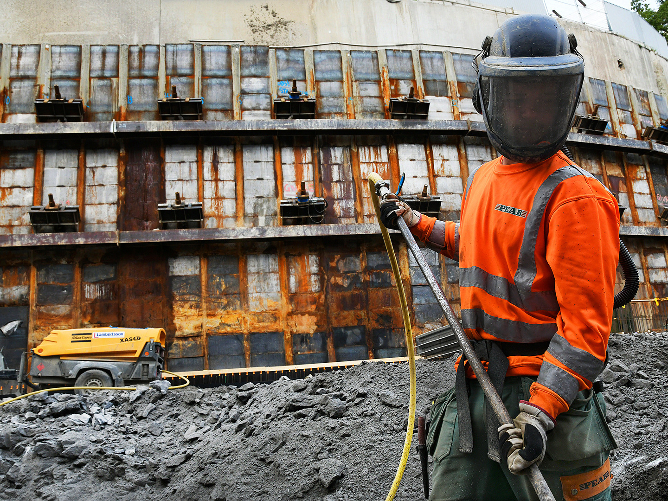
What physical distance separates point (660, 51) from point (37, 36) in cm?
2308

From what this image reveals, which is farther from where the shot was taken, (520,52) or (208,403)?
(208,403)

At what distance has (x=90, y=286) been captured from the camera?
13931 millimetres

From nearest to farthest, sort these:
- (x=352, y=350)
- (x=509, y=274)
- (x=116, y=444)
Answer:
(x=509, y=274)
(x=116, y=444)
(x=352, y=350)

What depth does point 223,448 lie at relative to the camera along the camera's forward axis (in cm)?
576

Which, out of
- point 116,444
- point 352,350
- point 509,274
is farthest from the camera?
point 352,350

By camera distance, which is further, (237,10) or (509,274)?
(237,10)

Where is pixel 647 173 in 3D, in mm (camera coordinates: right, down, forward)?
(10540, -2582, 18238)

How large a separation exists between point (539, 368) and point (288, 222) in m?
12.6

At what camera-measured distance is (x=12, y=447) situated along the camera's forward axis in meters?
6.32

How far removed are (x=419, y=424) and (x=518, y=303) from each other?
3.22 feet

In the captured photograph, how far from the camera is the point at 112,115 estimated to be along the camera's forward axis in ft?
48.6

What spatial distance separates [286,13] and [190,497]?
48.6ft

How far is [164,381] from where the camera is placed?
30.6 feet

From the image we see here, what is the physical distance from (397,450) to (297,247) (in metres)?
9.70

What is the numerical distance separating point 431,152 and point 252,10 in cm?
684

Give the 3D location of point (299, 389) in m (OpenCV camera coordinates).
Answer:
(-0.43, 1.77, 7.02)

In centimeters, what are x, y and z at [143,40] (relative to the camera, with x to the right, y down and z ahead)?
(-545, -601, 1584)

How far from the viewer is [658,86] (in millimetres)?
20740

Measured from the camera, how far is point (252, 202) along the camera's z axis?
1460 centimetres

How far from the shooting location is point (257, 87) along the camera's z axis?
15352 mm

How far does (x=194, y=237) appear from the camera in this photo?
544 inches
